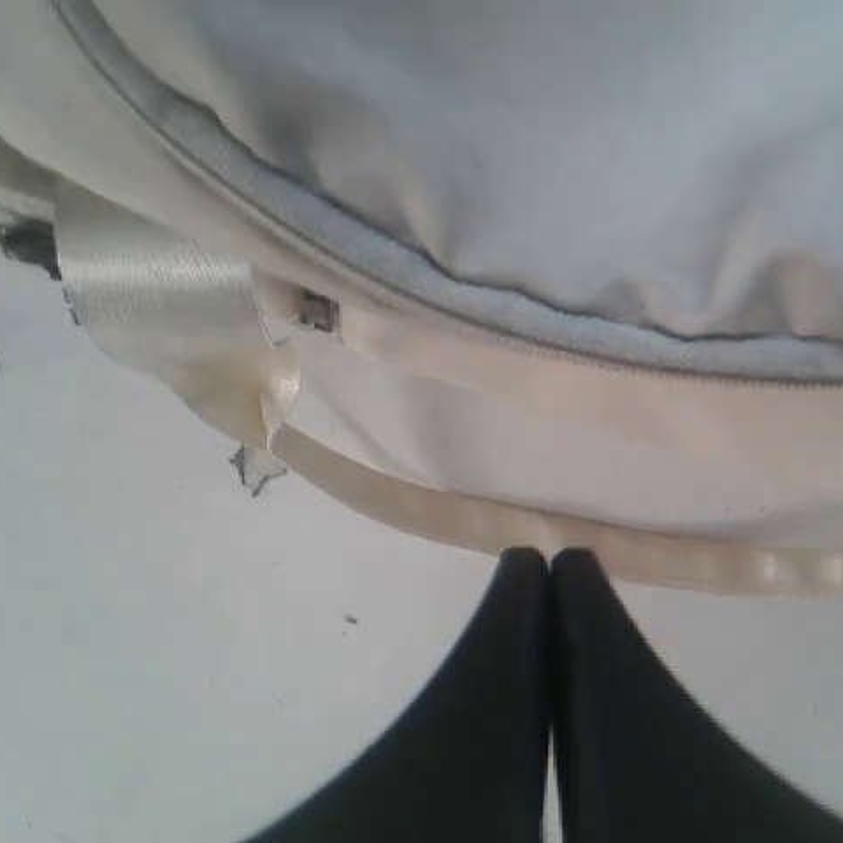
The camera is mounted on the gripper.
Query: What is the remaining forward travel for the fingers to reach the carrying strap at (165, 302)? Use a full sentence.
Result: The forward distance from the fingertips along the gripper's pointing direction to the carrying strap at (165, 302) is 0.083 meters.
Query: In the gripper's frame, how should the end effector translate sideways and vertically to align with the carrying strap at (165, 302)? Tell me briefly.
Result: Move 0.082 meters left and 0.021 meters up.
